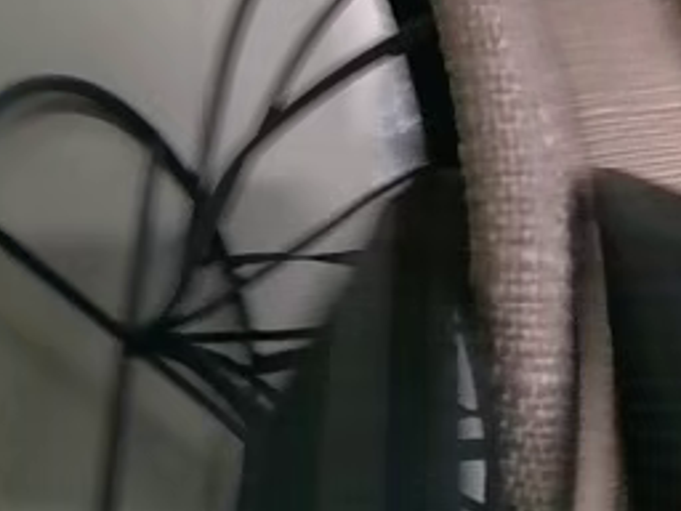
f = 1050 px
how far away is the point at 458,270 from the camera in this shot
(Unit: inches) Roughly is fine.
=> 3 inches
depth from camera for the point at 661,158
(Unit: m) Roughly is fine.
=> 0.11 meters
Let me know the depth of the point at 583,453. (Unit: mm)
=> 76 millimeters
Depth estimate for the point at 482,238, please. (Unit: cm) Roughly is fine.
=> 8 centimeters
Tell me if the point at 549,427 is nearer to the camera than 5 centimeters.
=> nope
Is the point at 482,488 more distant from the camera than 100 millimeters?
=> nope
